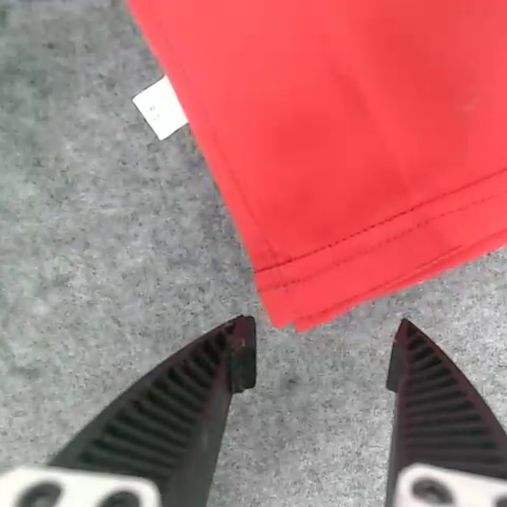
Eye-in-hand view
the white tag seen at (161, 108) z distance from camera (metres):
0.14
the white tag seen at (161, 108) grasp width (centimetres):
1
